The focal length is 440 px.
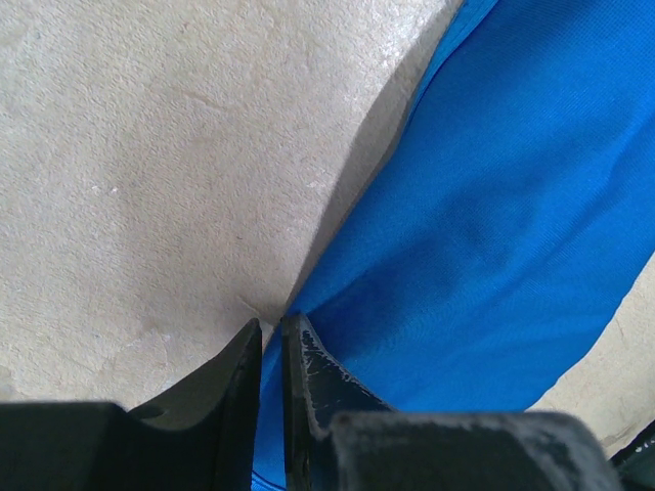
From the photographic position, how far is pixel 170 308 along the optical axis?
13.5cm

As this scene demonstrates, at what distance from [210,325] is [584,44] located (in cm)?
13.9

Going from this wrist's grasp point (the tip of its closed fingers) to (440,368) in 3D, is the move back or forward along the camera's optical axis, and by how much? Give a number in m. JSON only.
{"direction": "forward", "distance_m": 0.019}

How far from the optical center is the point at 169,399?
0.261 feet

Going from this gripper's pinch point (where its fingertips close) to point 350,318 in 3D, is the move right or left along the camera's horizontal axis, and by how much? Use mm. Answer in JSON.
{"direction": "right", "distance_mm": 24}

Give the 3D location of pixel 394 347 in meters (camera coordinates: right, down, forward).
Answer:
(0.023, 0.035, 0.151)

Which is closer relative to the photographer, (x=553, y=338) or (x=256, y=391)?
(x=256, y=391)

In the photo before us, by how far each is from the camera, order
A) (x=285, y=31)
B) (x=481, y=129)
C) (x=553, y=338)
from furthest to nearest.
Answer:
(x=553, y=338) > (x=481, y=129) > (x=285, y=31)

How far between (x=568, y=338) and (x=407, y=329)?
7.3 centimetres

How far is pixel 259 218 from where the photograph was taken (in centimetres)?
13.0

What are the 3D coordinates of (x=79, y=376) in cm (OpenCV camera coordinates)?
(-8.1, 4.3, 13.7)

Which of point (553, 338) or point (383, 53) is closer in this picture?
point (383, 53)

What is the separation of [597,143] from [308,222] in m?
0.093

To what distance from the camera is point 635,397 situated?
251 mm

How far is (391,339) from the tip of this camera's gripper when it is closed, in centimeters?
3.8

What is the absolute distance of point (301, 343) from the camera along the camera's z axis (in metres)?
0.119

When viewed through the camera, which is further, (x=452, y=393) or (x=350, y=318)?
(x=452, y=393)

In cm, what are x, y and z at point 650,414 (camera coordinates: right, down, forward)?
(18.9, 9.9, 26.6)

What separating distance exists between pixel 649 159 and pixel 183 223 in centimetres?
15.6

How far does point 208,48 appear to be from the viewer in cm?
10.5

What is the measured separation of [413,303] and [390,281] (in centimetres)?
1.1

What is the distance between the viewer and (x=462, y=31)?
12.2cm

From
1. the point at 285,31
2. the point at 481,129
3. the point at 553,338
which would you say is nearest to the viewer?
the point at 285,31

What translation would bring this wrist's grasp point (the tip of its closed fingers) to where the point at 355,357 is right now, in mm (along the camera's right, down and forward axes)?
(26, 12, 3)

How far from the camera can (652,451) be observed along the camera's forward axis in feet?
0.930

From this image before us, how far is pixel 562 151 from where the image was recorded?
0.455ft

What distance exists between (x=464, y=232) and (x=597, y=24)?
0.221 ft
